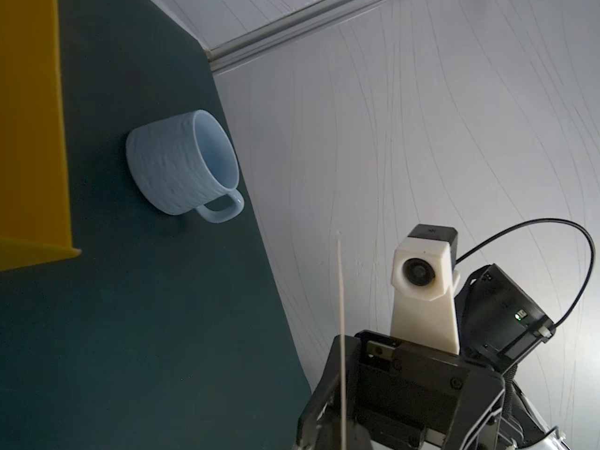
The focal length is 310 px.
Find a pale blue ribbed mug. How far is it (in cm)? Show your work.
Position in the image: (183, 161)
Edges: (138, 187), (236, 157)
Apparent size = sqrt((236 - 138)**2 + (187 - 157)**2) = 102 px
True size ~ 12.0 cm
Depth = focal length * true size / apparent size = 310 * 12.0 / 102 = 36.5 cm
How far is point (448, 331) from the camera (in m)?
0.211
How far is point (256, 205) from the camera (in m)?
0.679
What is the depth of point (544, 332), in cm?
25.1
